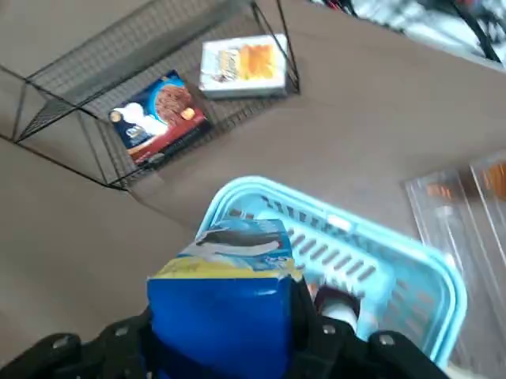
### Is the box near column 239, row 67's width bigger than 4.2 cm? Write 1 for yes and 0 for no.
1

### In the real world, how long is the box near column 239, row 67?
16.0 cm.

